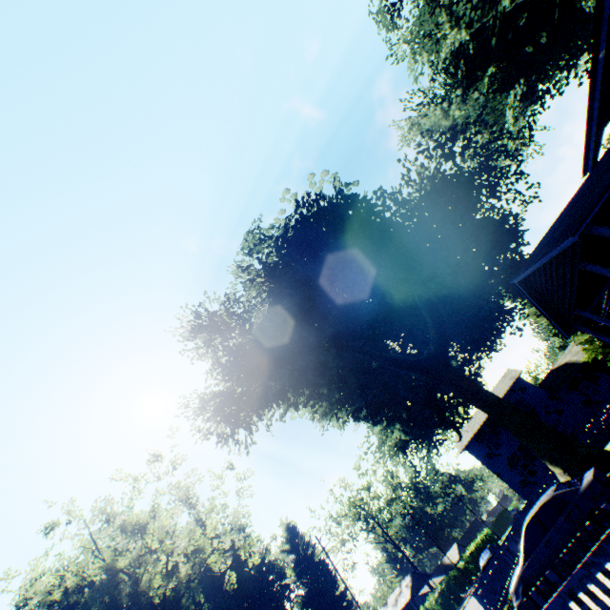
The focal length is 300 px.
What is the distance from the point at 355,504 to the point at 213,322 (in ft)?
208

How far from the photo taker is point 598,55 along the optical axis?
4.66 m

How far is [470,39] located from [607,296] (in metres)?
25.4

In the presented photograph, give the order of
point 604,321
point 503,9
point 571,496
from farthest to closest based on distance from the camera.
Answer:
point 503,9
point 604,321
point 571,496

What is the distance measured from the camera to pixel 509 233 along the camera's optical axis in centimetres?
2122

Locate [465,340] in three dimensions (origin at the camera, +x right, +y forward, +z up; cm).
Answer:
(1233, 2342, -274)

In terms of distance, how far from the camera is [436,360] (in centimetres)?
2220

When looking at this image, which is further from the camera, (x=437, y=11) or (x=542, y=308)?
(x=437, y=11)

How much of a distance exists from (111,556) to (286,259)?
85.4 feet

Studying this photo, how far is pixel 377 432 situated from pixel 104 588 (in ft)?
78.7

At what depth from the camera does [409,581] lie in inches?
1865

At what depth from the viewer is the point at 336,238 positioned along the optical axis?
19.1 metres

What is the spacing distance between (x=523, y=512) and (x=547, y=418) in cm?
1036

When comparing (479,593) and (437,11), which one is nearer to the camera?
(479,593)

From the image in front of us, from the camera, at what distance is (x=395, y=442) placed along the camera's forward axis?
25.7 m

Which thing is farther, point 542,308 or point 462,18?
point 462,18

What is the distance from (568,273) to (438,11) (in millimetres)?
30225

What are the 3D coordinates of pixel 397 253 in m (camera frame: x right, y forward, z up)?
(5.45, 17.88, 3.04)

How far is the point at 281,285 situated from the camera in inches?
862

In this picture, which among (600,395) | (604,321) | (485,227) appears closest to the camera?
(604,321)

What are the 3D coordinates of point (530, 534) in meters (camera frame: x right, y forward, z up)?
(6.97, 9.44, -7.09)

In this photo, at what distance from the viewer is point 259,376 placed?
18.6 meters

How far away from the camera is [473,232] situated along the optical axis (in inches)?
820
